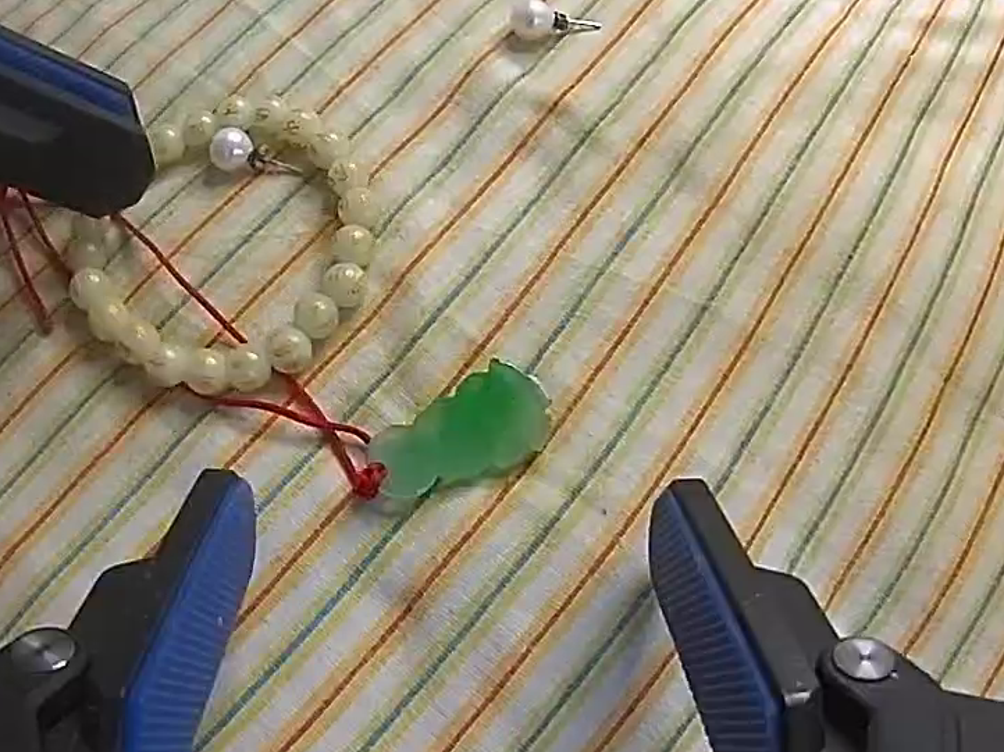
Locate the pearl earring at (232, 146) first; is the green pendant at (466, 434) on its left or right side in the image?

Right

Does the green pendant at (466, 434) have a width larger than 2.9 cm?

No

Compared to the pearl earring at (232, 146), which way vertically is the green pendant at (466, 434) in the image, down or up?

Down

